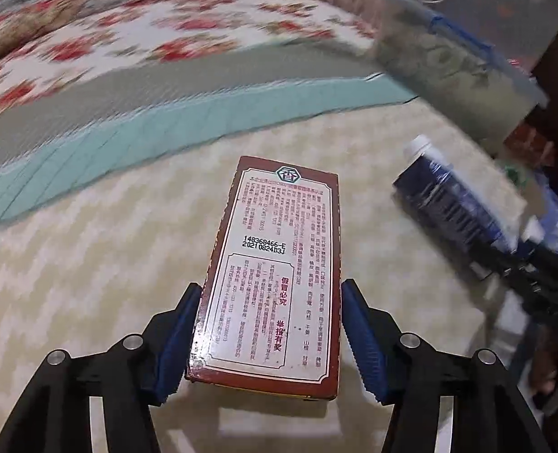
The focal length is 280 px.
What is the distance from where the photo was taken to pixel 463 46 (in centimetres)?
39.2

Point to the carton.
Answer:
[448,198]

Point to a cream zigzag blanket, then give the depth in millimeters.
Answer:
(53,302), 124 millimeters

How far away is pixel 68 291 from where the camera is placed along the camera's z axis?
0.429 feet

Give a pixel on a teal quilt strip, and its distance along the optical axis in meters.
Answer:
[99,143], 0.208 meters

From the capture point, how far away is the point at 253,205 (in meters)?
0.13

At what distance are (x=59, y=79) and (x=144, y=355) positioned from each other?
0.65 metres

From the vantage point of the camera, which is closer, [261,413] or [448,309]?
[261,413]

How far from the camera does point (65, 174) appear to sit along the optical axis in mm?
179

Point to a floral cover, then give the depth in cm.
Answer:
(121, 30), 60.3 cm

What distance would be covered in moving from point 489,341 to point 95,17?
1.40 metres

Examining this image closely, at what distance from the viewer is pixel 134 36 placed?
1.874 feet

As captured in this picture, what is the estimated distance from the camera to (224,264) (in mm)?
110

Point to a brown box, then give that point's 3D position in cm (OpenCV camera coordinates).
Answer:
[275,275], at (-0.1, 2.0, 11.1)

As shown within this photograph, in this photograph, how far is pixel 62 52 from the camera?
486 mm

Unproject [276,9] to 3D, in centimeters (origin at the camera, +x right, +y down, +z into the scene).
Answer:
(-0.5, -93.1, 92.7)

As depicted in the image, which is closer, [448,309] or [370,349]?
[370,349]

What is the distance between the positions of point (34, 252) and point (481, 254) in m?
0.33

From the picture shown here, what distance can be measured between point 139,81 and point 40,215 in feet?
0.75

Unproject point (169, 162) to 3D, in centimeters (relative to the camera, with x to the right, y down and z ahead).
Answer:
(-8.9, -5.2, 21.1)

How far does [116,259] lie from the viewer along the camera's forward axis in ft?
0.50

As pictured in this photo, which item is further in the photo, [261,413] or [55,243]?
[55,243]
